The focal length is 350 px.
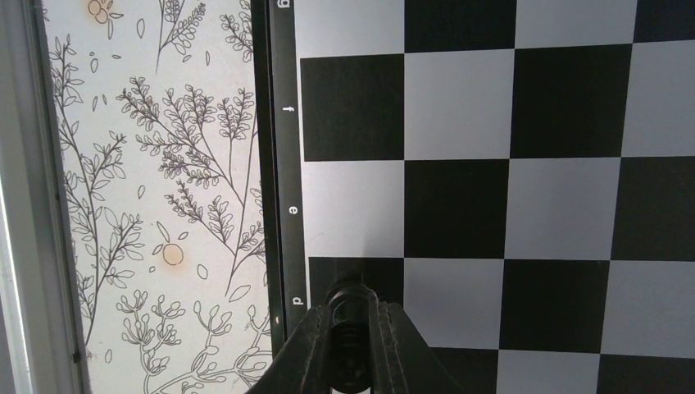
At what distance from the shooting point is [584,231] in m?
0.107

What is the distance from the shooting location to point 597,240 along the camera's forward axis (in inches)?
4.22

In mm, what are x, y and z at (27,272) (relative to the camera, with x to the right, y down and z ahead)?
(-136, 31, 147)

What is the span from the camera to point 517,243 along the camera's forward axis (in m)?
0.110

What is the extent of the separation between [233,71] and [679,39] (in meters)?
0.136

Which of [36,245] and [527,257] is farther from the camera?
[36,245]

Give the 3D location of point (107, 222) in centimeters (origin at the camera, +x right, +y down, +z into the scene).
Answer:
(-9.8, 0.9, 14.2)

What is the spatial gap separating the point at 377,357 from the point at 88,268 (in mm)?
143

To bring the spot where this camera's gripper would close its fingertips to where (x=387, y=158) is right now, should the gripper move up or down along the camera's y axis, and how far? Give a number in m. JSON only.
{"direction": "up", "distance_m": 0.047}

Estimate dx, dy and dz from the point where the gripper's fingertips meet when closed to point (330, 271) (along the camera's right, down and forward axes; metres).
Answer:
(-0.008, -0.010, 0.022)

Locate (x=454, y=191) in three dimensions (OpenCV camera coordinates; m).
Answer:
(0.033, -0.003, 0.109)

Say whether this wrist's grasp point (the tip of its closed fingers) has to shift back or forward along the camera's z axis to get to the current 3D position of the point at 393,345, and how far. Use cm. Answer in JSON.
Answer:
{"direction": "back", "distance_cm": 3.2}

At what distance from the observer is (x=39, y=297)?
0.492 feet

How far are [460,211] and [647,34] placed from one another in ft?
0.231

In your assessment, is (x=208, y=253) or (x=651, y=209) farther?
(x=208, y=253)

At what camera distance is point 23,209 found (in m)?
0.143

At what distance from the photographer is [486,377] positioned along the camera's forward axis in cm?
11.8

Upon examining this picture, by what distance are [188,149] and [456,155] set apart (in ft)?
0.319

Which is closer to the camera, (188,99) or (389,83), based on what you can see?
(389,83)

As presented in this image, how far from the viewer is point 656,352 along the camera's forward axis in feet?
0.364

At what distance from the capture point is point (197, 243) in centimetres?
13.9

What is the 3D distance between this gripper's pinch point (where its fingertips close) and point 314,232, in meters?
0.034

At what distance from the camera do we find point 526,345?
0.377ft

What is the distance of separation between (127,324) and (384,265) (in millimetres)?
116
